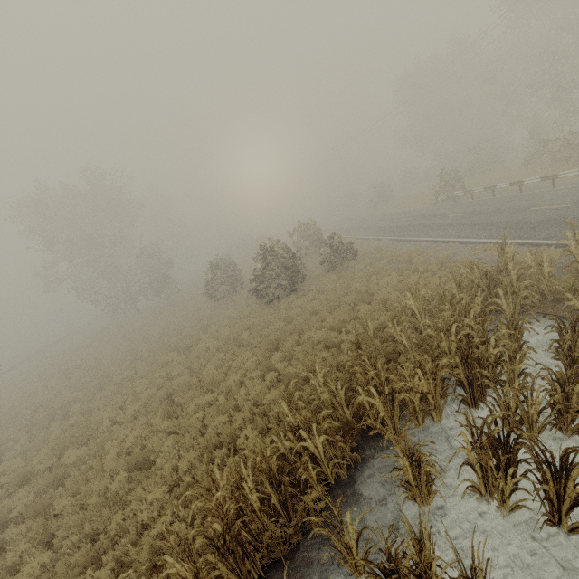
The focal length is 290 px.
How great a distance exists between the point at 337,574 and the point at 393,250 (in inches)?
679

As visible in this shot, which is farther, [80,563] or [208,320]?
[208,320]

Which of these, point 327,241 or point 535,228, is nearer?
point 535,228

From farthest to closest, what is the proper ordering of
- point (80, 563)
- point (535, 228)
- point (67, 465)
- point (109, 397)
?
point (109, 397) > point (535, 228) > point (67, 465) > point (80, 563)

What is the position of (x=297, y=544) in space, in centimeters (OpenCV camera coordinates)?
(14, 450, 512)

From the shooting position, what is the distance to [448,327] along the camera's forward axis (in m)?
6.62

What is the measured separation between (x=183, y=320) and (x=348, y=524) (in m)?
21.6

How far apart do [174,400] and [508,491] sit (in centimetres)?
1140

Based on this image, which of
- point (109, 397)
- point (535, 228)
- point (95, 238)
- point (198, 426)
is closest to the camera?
point (198, 426)

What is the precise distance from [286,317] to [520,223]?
38.9ft

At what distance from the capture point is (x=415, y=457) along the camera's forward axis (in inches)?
175

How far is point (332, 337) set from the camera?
35.2ft

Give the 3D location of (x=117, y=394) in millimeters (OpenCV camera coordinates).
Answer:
(-8530, 5216, 14328)

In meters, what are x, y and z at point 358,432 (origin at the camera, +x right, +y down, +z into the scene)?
(1.62, 3.36, 6.79)

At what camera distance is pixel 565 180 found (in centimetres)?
1795

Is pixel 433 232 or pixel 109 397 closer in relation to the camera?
pixel 109 397

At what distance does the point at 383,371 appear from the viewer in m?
5.92

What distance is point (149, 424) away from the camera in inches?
425

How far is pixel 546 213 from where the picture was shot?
43.7 feet

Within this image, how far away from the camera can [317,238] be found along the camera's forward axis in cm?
2675

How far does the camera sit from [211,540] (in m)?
3.97
